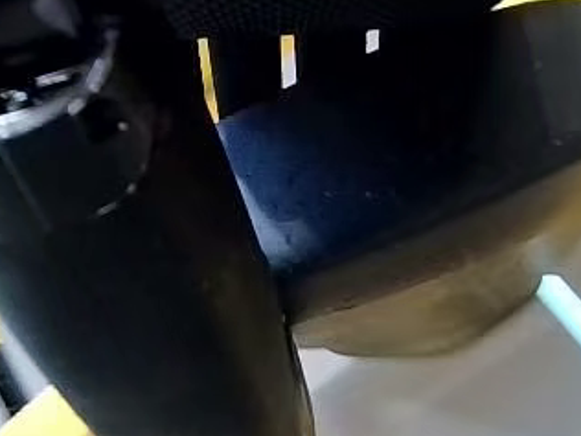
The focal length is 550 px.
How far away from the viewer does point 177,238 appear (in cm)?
6.0

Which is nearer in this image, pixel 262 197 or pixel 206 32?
pixel 206 32

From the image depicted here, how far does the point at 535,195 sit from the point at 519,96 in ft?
0.046

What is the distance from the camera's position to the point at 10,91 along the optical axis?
55mm

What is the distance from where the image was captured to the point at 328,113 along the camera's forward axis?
0.267 feet

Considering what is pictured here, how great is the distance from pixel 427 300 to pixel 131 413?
0.160 feet

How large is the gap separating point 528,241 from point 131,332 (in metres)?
0.059

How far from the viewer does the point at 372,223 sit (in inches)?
3.03

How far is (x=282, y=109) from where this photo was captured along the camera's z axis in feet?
0.274

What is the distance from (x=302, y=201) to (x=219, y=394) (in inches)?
1.15

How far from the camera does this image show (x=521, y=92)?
7.8cm

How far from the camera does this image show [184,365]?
0.223ft

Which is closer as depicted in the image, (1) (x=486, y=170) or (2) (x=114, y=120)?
(2) (x=114, y=120)

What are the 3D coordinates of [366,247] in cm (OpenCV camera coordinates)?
(1.0, 0.4, 7.7)

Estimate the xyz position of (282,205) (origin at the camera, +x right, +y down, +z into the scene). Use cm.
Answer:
(-0.1, -0.2, 8.0)

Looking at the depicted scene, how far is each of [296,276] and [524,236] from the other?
34 mm

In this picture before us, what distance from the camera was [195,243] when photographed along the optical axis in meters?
0.062

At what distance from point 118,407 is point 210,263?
24mm

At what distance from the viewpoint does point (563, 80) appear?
79 mm

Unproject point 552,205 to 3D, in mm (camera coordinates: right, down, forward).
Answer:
(37, -2, 80)
